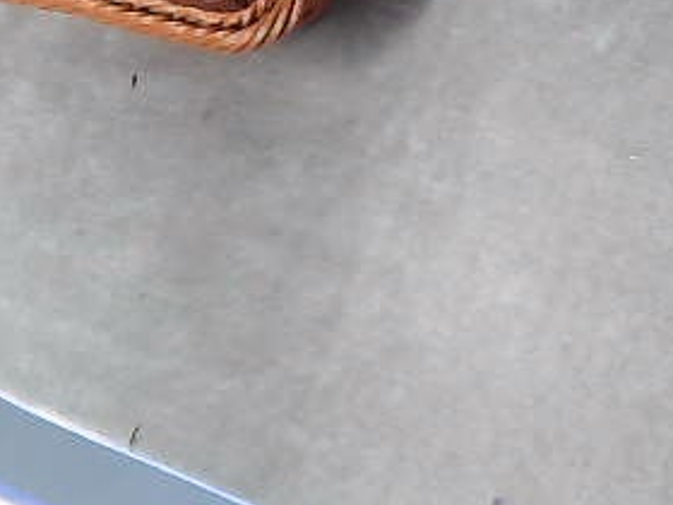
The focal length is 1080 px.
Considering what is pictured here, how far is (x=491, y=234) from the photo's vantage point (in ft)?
1.344

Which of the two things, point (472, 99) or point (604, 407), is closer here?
point (604, 407)

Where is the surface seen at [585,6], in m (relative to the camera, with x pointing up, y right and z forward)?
(0.093, 0.094, 0.412)

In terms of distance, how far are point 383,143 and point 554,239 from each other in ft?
0.278

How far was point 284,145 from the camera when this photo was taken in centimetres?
46.4

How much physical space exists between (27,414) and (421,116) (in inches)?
8.95

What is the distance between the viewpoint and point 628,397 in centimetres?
37.0

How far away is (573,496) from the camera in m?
0.372

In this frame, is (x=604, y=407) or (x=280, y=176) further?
(x=280, y=176)

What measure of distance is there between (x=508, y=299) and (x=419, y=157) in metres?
0.070

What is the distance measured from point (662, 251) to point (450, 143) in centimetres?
9.6

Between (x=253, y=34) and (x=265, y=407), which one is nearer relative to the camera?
(x=253, y=34)

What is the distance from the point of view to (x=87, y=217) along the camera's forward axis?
0.506 meters

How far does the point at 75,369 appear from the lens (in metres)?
0.491

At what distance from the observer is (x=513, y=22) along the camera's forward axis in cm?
42.4

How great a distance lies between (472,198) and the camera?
0.417 m

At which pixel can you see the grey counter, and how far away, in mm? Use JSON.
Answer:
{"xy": [650, 304], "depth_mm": 374}

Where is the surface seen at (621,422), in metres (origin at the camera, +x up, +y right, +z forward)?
(-0.059, 0.100, 0.370)
